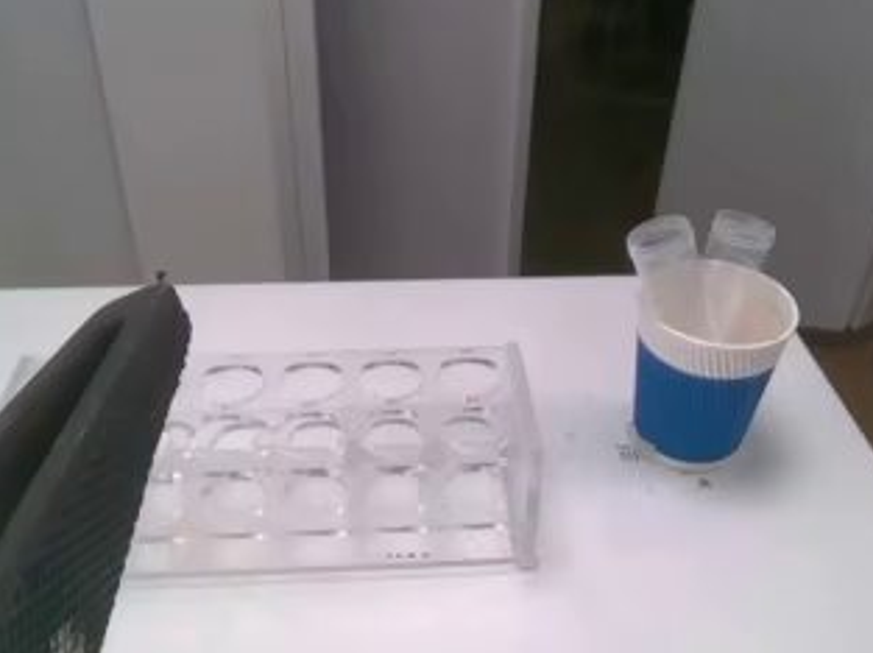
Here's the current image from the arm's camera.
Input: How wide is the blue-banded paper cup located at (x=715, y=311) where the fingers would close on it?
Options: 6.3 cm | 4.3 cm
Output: 6.3 cm
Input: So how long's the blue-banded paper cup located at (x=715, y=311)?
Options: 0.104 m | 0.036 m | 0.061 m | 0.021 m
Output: 0.104 m
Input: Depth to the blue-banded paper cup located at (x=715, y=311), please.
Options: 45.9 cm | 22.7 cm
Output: 45.9 cm
